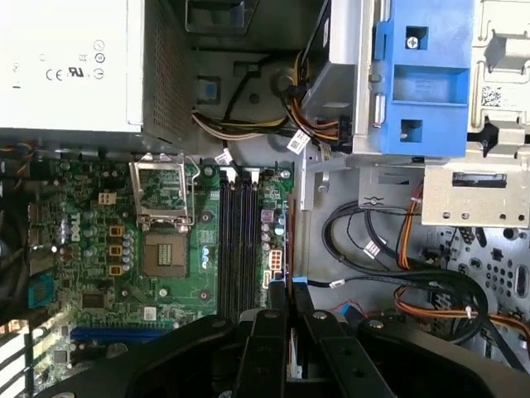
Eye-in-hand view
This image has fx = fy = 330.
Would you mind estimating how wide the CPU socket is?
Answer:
roughly 41 mm
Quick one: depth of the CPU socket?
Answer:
roughly 309 mm
